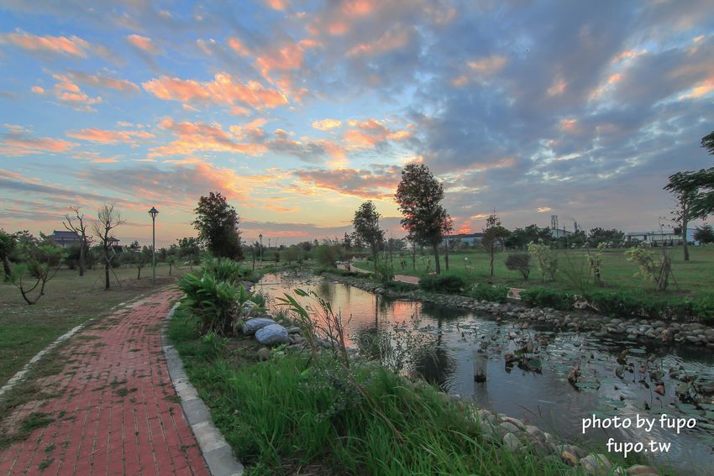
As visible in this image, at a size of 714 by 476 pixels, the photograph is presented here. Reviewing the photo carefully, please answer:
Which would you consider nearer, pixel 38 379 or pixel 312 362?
pixel 312 362

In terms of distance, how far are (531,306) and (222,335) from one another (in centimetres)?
906

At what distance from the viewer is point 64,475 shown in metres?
2.35

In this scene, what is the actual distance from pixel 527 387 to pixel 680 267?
17.1 metres

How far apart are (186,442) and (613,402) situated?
5220 millimetres

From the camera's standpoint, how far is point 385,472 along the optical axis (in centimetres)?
208

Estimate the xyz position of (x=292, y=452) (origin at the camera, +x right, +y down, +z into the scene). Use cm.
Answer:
(-47, 159, 254)

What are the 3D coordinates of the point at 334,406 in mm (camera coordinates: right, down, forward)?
(-163, 1235, 2510)

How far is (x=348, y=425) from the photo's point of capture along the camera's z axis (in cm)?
256

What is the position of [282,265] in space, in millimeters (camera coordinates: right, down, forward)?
(-8336, 3108, 38469)

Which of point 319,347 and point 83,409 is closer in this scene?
point 83,409

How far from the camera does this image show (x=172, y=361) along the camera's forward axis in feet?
16.0

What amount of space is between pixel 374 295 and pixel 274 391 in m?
13.8

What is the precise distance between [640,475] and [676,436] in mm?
2144

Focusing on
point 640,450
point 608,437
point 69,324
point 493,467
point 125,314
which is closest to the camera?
point 493,467

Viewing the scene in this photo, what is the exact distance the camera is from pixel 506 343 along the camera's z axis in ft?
25.4

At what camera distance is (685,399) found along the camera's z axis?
4.69m

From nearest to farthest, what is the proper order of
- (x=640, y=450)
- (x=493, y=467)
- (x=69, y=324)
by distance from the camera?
(x=493, y=467) < (x=640, y=450) < (x=69, y=324)

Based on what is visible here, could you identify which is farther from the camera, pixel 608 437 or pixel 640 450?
pixel 608 437

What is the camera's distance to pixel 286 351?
16.5 feet

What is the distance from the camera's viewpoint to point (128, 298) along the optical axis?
12.2 meters

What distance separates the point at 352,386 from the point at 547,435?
2110 millimetres

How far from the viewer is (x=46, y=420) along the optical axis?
3139 mm
